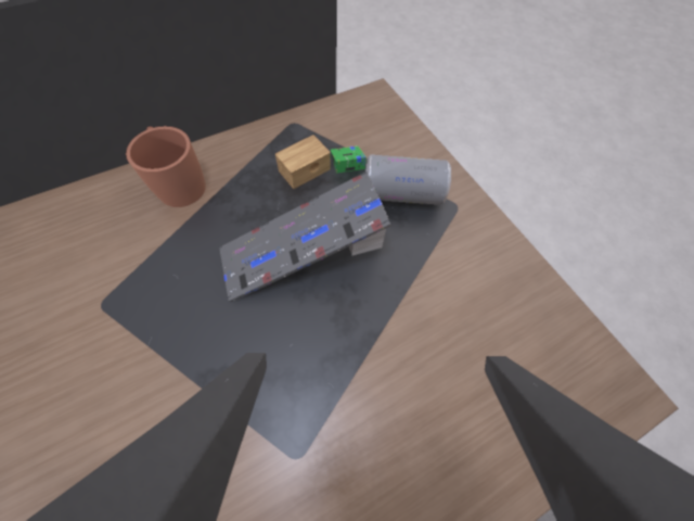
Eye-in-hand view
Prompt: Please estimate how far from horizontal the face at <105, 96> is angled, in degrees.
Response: 90°

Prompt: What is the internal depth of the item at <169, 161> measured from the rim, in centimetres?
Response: 8.3 centimeters

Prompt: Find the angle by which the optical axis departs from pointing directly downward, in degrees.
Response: 28°

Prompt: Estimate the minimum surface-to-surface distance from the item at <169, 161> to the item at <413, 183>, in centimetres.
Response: 24.7 centimeters

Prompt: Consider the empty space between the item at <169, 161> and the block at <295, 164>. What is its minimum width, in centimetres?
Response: 11.3 centimeters

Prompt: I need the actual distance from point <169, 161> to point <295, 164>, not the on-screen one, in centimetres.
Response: 19.9 centimeters

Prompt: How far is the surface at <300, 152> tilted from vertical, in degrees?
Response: 90°

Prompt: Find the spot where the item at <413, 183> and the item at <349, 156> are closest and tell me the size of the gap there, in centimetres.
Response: 1.5 centimeters

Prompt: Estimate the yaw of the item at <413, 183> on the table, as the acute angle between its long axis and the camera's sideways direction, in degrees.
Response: 4°

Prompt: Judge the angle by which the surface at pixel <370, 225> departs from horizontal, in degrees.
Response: 22°

